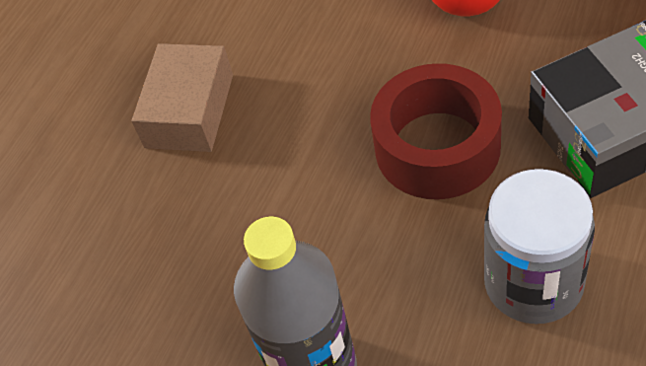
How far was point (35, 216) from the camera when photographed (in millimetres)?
863

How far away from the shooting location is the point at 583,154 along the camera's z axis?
2.526 feet

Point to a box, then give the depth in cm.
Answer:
(644, 97), 76.8 cm

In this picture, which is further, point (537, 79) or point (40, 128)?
point (40, 128)

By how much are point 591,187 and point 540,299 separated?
13.0cm

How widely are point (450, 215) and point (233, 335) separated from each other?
0.203 metres

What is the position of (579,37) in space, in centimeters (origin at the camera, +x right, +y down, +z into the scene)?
(23.7, -13.4, 89.5)

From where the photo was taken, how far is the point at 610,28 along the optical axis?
35.32 inches

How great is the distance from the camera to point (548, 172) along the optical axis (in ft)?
2.260

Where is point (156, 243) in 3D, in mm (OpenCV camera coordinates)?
(-142, 51, 829)

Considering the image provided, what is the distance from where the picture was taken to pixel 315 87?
0.904 meters

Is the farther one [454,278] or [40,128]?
[40,128]

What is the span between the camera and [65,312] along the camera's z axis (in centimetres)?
80.3

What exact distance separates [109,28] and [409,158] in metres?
0.374

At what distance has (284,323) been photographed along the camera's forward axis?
614 millimetres

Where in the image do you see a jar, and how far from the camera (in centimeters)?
[538, 246], 65.6 centimeters

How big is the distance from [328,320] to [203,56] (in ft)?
1.130

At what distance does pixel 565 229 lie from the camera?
66.1 cm
